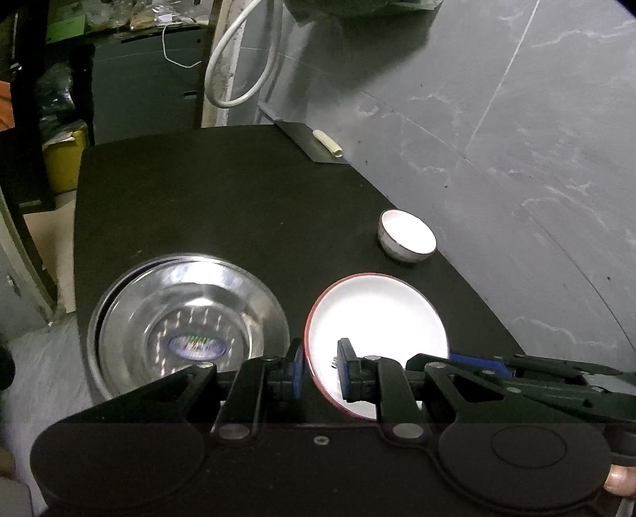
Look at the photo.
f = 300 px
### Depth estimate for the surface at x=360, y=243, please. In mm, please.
400 mm.

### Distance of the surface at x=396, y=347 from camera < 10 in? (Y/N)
Y.

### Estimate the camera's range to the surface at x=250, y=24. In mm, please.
558 mm.

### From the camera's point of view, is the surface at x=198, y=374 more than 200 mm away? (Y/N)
N.

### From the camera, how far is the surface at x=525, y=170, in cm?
30.2 cm.

